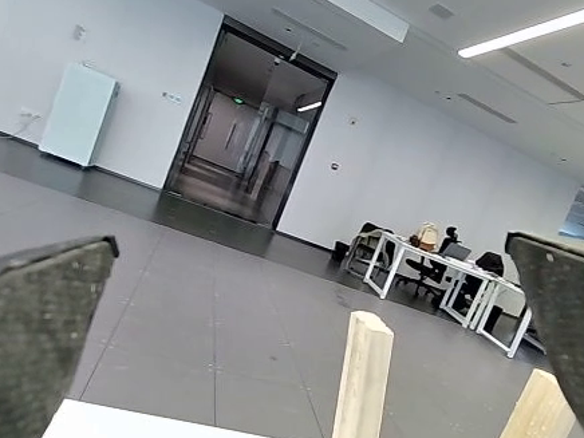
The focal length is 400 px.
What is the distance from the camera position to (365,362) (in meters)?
0.242

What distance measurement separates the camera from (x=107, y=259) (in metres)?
0.096

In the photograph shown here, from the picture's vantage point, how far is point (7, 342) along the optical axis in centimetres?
6.5

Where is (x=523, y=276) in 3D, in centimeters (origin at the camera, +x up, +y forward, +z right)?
(-1.3, 8.4, 5.1)

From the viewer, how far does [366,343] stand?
0.792 ft

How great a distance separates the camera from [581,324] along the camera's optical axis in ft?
0.210

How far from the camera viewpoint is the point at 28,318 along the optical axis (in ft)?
0.231

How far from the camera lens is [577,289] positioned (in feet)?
0.214

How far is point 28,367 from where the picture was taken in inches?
2.77

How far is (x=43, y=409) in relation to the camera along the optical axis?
0.075 meters
